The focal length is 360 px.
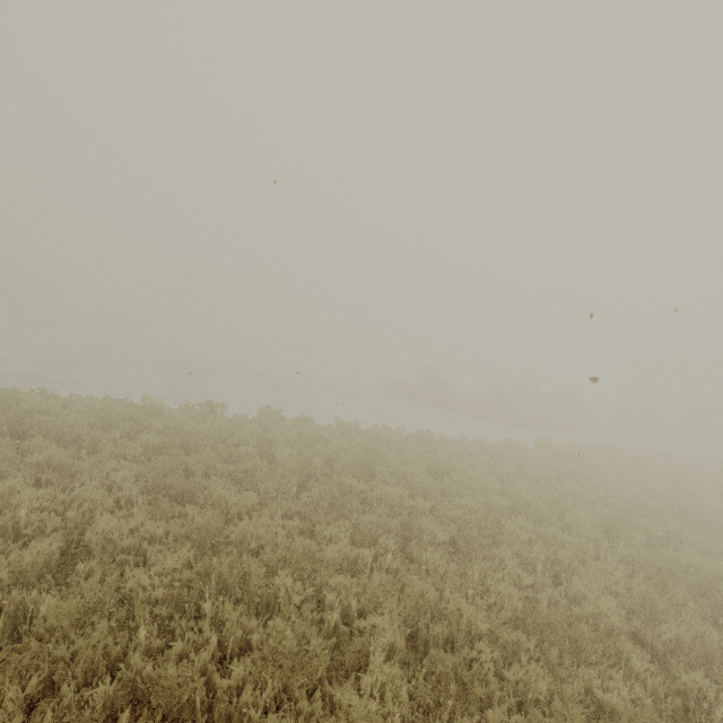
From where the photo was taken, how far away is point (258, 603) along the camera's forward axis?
4.80 meters

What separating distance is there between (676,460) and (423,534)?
76.5ft

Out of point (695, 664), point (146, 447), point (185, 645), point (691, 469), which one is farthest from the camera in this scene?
point (691, 469)

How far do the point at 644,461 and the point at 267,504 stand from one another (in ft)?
66.6

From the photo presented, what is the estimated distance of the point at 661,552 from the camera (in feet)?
26.3

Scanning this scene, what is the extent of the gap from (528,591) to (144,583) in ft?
18.5

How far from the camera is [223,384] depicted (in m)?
20.4

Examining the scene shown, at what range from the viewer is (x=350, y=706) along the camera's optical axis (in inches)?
138

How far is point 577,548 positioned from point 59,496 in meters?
8.79

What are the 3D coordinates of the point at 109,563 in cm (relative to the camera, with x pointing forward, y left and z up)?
(482, 337, -269)

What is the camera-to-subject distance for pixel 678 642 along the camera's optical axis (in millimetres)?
5074

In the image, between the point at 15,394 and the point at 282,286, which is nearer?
the point at 15,394

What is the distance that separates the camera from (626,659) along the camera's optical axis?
4.80 meters

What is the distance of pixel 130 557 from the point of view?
4895 mm

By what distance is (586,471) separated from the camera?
14086 millimetres

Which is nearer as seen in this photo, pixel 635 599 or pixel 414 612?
pixel 414 612

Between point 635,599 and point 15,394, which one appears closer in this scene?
point 635,599

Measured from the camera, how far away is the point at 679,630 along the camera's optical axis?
5059 mm

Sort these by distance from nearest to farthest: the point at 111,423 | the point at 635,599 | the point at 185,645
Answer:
the point at 185,645, the point at 635,599, the point at 111,423

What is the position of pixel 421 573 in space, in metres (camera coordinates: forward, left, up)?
(5.69, -0.95, -3.33)

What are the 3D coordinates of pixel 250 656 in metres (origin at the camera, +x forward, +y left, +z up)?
(3.63, 1.12, -2.97)

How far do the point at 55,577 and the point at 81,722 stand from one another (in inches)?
85.8
